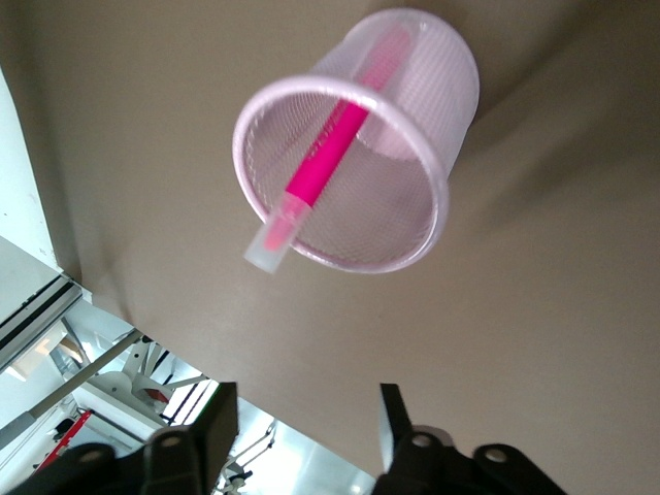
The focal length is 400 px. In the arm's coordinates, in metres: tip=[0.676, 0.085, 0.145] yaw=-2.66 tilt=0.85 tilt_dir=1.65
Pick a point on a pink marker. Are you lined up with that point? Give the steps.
Pink marker: pixel (269, 246)
Spot straight below the gripper: (409, 189)
Offset right in the image ≈ -0.030 m
Offset up in the image ≈ 0.048 m (as if seen from straight overhead; perspective puts the point's pixel below the landing spot)
Image right, in the arm's axes = (cos(yaw), sin(yaw)) = (cos(-2.66), sin(-2.66)) = (-0.886, -0.463)
Image up, in the arm's axes = (-sin(yaw), cos(yaw)) = (0.463, -0.886)
Move = offset right · image right + offset up · image up = -0.030 · (-0.886, -0.463) + 0.048 · (0.463, -0.886) = (0.049, -0.029) m
Target = tip + move = (0.676, 0.085) + (0.049, -0.029) = (0.725, 0.056) m
Length of the move = √(0.049² + (-0.029)²) = 0.057 m
Lined up (within 0.02 m)? 0.057 ≥ 0.02, so no
